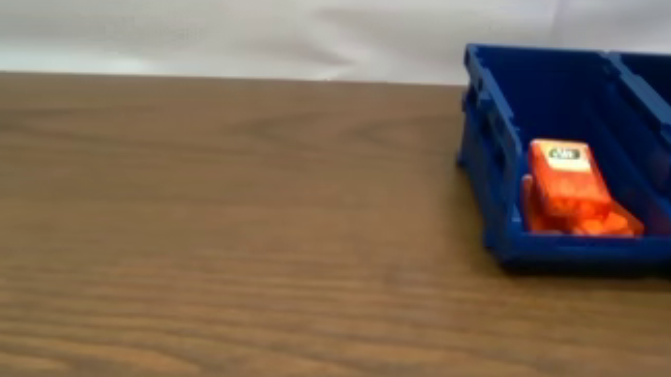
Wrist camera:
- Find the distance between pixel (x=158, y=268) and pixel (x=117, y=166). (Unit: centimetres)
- Straight line: 12.1 centimetres.
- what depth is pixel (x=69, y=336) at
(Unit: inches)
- Approximately 12.6 inches.
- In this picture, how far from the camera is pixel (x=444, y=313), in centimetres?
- Maybe 35.0 centimetres.
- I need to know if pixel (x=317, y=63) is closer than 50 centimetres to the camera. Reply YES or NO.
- NO.
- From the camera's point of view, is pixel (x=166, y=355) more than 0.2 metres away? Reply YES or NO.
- YES.
